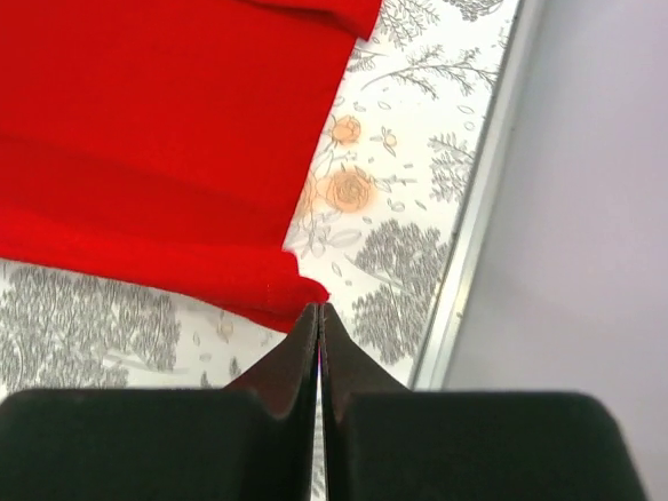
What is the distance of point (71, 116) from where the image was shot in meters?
0.257

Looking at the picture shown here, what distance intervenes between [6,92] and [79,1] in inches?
2.88

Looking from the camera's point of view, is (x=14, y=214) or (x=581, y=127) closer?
(x=14, y=214)

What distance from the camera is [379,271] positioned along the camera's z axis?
287 mm

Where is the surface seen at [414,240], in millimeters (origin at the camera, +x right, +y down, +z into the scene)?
(52, -6, 292)

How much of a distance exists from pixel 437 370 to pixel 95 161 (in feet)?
0.803

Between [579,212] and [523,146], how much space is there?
0.084m

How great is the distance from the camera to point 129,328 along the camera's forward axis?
0.871ft

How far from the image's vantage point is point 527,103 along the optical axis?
0.308 metres

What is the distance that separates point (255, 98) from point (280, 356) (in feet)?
0.736

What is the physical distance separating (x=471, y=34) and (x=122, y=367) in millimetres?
312

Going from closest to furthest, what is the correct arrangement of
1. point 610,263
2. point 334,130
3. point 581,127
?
1. point 610,263
2. point 581,127
3. point 334,130

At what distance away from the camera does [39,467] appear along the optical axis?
3.0 cm

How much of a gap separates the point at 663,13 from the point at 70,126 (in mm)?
317

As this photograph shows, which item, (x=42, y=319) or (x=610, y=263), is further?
(x=42, y=319)

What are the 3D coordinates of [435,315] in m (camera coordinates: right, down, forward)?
(0.065, 0.042, 0.291)

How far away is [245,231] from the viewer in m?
0.272

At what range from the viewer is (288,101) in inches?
11.28

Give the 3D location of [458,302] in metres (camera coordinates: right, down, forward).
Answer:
(0.081, 0.034, 0.296)

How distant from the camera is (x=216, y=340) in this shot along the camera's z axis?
0.271 m

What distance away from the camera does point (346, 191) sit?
0.288m

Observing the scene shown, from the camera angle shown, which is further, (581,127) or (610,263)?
(581,127)

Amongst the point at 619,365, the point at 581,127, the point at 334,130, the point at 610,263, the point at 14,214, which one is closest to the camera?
the point at 619,365
